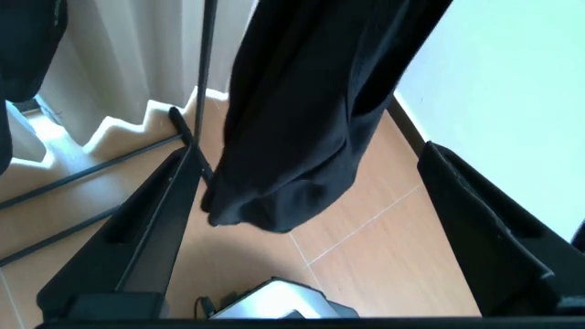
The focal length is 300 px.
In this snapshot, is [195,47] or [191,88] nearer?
[195,47]

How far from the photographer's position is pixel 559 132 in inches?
40.17

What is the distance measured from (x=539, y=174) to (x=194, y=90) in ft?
4.524

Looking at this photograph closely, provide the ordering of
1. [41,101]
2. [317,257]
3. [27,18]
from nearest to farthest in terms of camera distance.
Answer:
[27,18], [41,101], [317,257]

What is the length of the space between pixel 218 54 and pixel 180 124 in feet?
1.015

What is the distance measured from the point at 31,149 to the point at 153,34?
20.97 inches

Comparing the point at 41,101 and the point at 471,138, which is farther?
the point at 471,138

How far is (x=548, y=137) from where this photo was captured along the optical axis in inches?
41.36

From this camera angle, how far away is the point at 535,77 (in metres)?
1.016

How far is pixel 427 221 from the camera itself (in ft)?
4.589

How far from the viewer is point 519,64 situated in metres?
1.038

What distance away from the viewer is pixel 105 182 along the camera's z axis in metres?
1.025

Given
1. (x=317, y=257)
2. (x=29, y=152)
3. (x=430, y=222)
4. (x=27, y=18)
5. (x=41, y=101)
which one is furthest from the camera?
(x=430, y=222)

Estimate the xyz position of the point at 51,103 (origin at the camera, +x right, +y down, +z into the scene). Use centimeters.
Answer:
(-61.7, -15.3, 77.3)

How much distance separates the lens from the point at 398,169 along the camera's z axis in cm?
145.9

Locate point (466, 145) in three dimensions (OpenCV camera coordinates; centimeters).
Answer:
(77.7, -7.5, 130.8)

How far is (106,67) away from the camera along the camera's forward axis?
796mm

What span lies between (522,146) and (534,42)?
37.4 centimetres

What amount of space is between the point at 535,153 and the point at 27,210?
68.76 inches

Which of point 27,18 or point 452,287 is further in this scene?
point 452,287

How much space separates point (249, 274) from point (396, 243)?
0.656m

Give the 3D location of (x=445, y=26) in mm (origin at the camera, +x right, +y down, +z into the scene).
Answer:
(619, -544, 1183)

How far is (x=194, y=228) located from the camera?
41.85 inches
